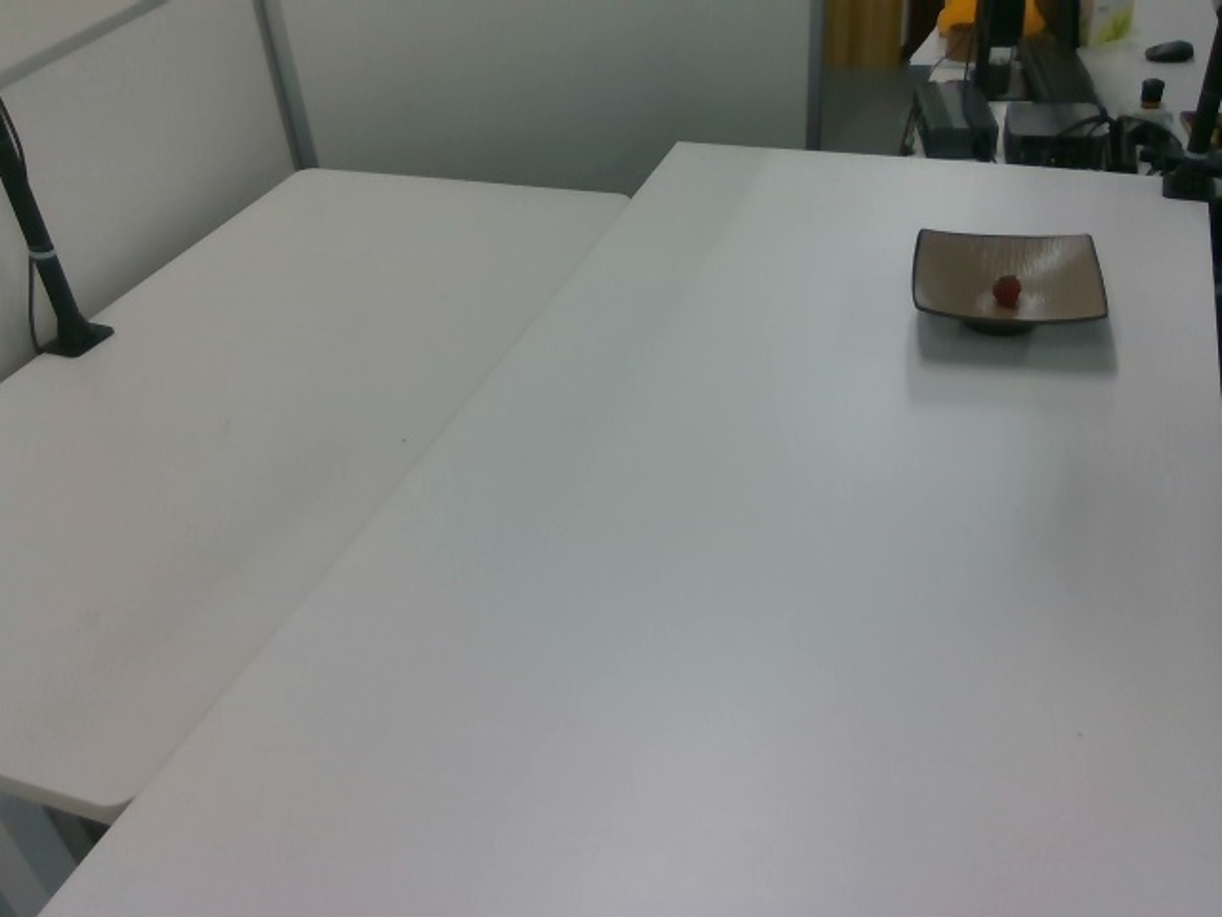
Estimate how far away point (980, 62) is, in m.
1.071
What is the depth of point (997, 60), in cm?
98.3
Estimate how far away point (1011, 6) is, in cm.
94.7
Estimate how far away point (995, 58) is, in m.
0.976
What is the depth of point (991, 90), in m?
0.988
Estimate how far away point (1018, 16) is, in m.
0.947
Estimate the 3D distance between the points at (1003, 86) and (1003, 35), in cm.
4.6
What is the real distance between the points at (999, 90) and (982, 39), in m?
0.105
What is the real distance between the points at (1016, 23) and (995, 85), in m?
0.052
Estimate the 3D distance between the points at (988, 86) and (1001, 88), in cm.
1.1
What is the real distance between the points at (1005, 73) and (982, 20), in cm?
5.0
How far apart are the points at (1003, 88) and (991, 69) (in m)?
0.019
